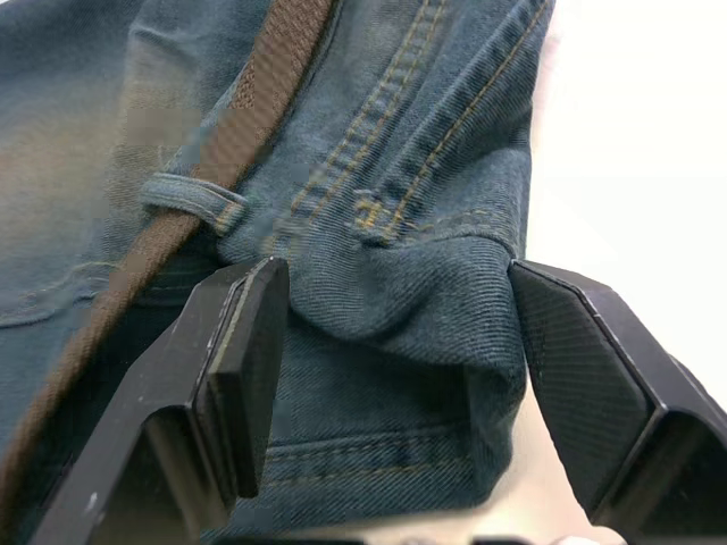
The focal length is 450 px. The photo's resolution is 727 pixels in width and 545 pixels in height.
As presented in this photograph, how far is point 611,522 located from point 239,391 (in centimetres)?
5.8

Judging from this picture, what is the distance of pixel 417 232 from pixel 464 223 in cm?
1.1

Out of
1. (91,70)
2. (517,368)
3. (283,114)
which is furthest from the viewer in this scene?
(91,70)

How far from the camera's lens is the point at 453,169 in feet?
0.374

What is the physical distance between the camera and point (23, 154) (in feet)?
0.682

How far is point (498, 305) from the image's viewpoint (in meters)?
0.085

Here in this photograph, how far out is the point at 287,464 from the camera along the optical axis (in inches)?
4.45

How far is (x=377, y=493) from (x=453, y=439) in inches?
0.89

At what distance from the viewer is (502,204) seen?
103 mm

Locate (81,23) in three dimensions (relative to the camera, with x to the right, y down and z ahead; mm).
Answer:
(-139, -122, 217)

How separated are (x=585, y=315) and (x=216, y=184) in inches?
4.26

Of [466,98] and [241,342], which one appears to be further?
[466,98]

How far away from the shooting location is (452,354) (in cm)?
8.4

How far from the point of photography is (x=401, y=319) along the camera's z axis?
94 millimetres

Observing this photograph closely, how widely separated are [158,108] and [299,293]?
0.335ft

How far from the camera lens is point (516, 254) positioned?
0.315 feet

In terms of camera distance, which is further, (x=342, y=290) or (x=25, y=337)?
(x=25, y=337)

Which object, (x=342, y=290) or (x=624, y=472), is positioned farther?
(x=342, y=290)

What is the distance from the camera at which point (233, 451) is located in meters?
0.064

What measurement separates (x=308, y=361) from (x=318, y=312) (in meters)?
0.015

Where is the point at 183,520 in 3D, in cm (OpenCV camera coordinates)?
(-2.4, 3.4, 5.9)

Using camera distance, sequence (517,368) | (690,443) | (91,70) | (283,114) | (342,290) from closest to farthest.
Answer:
(690,443), (517,368), (342,290), (283,114), (91,70)

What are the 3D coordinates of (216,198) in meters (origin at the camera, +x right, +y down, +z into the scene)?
(-0.043, -0.021, 0.132)
